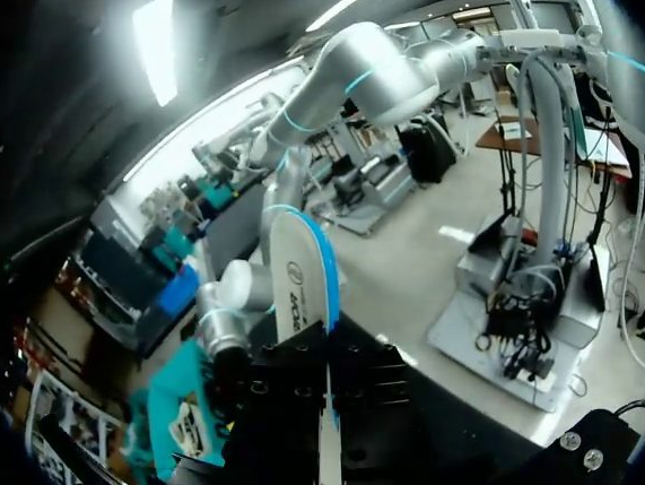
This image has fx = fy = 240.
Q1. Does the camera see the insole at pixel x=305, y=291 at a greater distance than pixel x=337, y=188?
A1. no

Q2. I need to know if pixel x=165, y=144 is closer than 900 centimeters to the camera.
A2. yes

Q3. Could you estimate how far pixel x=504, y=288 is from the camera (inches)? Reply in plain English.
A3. From the lens, pixel x=504, y=288 is about 33 inches away.

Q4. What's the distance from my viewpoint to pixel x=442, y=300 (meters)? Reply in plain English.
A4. The range from the camera to pixel x=442, y=300 is 1.21 meters.

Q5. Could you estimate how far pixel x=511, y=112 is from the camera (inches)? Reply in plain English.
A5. The camera is separated from pixel x=511, y=112 by 90 inches.

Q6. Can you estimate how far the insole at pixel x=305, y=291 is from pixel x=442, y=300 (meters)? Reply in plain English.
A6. The estimated distance from the insole at pixel x=305, y=291 to pixel x=442, y=300 is 1.31 meters.

